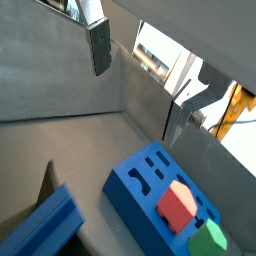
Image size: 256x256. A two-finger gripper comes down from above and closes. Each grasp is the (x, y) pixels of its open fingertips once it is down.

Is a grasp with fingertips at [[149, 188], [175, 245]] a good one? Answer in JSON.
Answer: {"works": false, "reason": "slips"}

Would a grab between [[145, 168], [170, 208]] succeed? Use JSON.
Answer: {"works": false, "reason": "finger_hits_object"}

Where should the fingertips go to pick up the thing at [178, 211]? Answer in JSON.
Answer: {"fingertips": [[160, 187], [190, 230]]}

